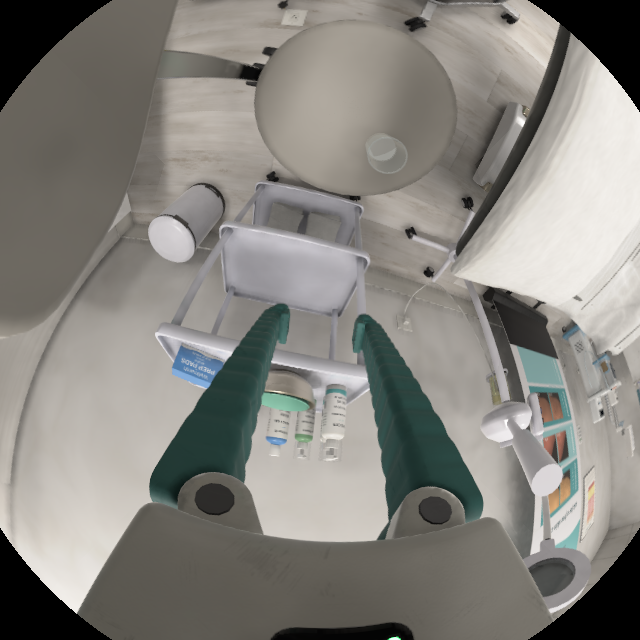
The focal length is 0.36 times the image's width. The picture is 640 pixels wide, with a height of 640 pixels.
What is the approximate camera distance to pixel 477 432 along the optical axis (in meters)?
0.847

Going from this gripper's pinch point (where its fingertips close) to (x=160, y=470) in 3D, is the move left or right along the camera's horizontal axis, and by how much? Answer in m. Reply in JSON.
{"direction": "left", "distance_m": 0.045}

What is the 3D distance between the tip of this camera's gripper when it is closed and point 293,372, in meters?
0.191

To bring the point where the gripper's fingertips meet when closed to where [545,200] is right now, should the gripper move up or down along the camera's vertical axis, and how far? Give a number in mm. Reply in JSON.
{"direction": "up", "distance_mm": 139}

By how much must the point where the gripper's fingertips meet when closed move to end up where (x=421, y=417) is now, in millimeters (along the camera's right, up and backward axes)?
(42, -33, 215)

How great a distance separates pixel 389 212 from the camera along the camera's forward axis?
99.2 cm

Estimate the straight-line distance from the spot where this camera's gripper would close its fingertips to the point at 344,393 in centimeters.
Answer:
24.4

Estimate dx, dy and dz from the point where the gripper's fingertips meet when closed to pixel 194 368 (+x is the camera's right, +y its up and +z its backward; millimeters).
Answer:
(-253, -87, -103)

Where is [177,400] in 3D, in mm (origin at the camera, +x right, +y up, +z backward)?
(-496, -280, -661)

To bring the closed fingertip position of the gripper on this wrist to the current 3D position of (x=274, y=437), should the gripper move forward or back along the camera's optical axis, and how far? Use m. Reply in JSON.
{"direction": "forward", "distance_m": 0.209}

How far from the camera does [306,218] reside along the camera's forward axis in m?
0.936

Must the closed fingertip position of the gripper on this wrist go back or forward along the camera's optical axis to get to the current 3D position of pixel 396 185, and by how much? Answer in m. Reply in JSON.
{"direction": "forward", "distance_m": 0.093}

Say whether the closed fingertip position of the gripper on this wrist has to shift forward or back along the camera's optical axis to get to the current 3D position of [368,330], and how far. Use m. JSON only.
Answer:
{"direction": "back", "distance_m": 0.048}

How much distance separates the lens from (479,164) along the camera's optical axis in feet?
2.257

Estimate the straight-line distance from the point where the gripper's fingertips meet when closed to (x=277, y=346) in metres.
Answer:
0.610

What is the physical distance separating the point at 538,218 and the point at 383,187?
0.315m

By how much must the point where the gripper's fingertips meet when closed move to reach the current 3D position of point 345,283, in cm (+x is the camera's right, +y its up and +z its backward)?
(8.3, 13.1, -45.4)

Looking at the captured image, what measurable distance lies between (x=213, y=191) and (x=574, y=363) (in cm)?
397.3

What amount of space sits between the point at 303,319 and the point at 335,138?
2.435ft

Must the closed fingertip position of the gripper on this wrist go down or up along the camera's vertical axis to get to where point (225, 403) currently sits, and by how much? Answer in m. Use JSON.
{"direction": "down", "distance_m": 0.024}
